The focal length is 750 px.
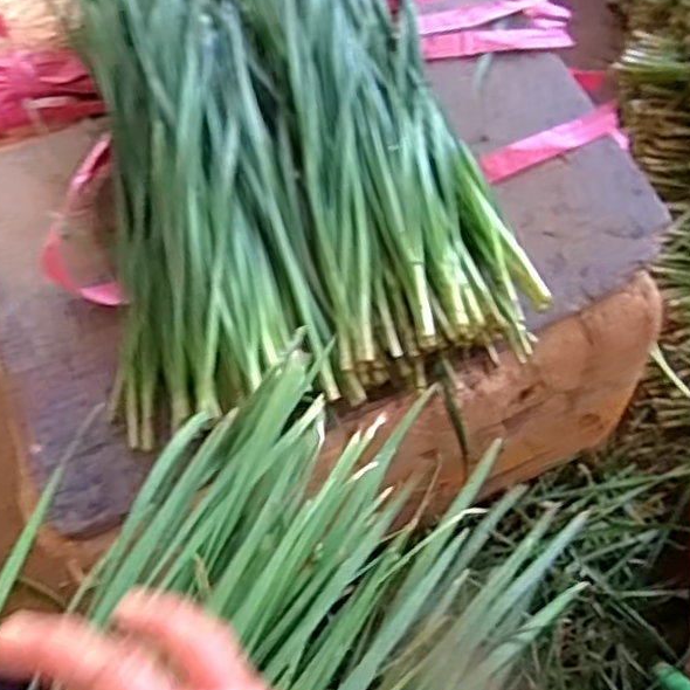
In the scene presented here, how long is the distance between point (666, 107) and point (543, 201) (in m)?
0.30

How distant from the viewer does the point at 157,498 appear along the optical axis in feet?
1.19

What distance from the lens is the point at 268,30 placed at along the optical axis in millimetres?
524

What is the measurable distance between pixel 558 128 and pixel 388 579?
1.105 feet

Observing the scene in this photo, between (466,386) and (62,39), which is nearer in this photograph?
(466,386)

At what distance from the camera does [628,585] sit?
65.3 cm

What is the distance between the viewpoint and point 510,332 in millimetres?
450

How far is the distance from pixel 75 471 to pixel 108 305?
4.14 inches

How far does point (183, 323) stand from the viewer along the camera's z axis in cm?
45.1

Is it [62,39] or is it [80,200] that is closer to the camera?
[80,200]

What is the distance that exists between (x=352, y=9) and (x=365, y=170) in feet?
0.48

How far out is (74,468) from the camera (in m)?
0.47

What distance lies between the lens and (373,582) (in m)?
0.36

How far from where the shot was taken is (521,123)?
52.5 cm

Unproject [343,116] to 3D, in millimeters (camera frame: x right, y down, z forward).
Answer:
(3, -145, 488)

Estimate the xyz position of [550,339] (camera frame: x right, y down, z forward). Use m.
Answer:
(0.138, -0.003, 0.479)

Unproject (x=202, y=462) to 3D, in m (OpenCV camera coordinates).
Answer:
(-0.063, 0.056, 0.370)

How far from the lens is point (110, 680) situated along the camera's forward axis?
26.2cm

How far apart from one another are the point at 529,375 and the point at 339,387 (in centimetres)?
14.1

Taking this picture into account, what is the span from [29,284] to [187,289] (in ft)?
0.43
